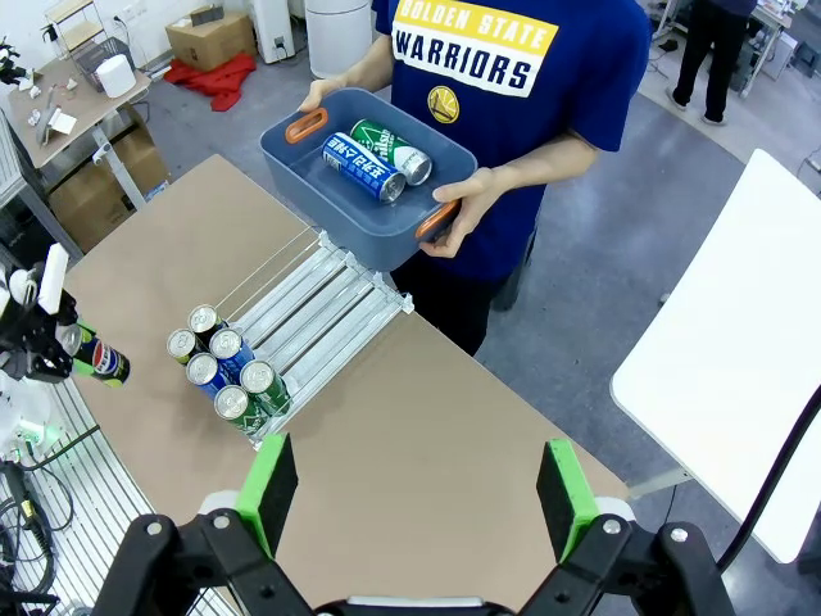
(1) Assess: is the blue-and-white can at (x=352, y=159) narrow enough for a finger spread of 20 millimetres? Return a boolean.
Solution: False
(2) Using the wrist camera's axes, express the position of the rack at (x=312, y=307) relative to the blue-and-white can at (x=352, y=159) as left/right, up/down and forward/back distances.
Solution: 98 millimetres to the left, 206 millimetres down, 215 millimetres forward
(3) From the green can at (x=389, y=146), which vertical direction in the image leads to the rack at (x=312, y=307)? Say up or down.
Solution: Down
